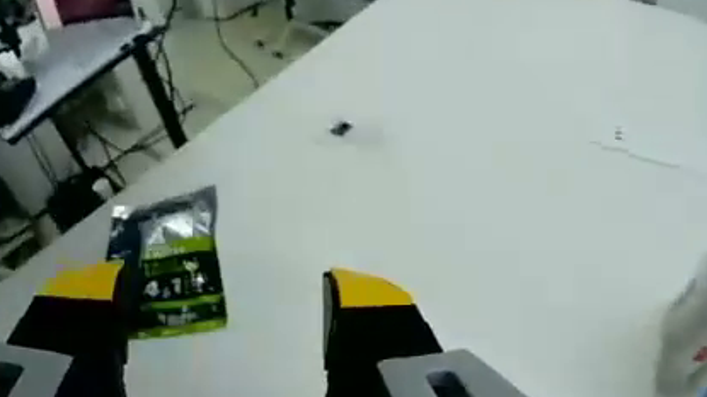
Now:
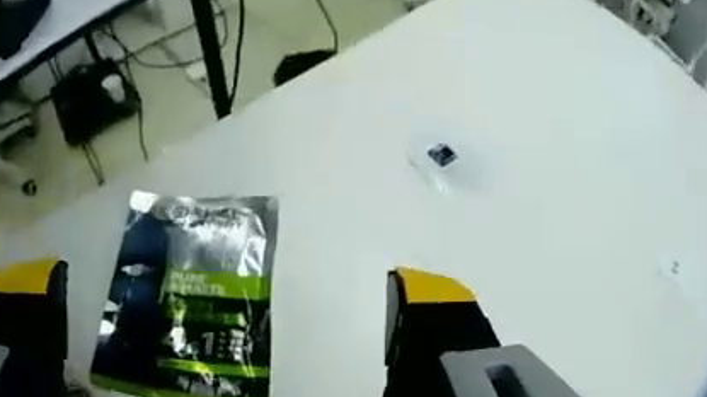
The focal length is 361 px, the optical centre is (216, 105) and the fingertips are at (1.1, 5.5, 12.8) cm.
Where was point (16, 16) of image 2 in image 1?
[8, 96]
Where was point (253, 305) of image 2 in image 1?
[205, 254]
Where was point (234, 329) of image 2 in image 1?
[194, 272]
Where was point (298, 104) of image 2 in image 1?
[234, 125]
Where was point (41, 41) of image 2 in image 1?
[36, 112]
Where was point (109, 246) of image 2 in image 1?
[102, 246]
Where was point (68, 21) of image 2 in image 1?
[52, 96]
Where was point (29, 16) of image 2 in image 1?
[19, 99]
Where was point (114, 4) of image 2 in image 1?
[83, 80]
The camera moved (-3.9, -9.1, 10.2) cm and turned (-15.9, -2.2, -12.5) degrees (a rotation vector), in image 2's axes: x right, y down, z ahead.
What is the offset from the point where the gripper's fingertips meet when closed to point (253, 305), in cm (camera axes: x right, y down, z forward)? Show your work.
In image 1: (205, 254)
Lens distortion: too large to triangulate
Depth ≈ 20.8 cm
Right of the camera ≈ 2.4 cm
Down from the camera ≈ 13.0 cm
Offset = (right, down, depth) − fingertips = (2.4, 13.0, 20.8) − (1.1, 5.5, 12.8) = (1.3, 7.5, 8.0) cm
Would closing now pinch that exact spot? no
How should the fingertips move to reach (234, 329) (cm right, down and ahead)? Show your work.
In image 1: (194, 272)
Lens distortion: too large to triangulate
Depth ≈ 19.7 cm
Right of the camera ≈ 1.1 cm
Down from the camera ≈ 14.3 cm
Offset = (right, down, depth) − fingertips = (1.1, 14.3, 19.7) − (1.1, 5.5, 12.8) = (0.0, 8.8, 6.9) cm
Would closing now pinch that exact spot? no
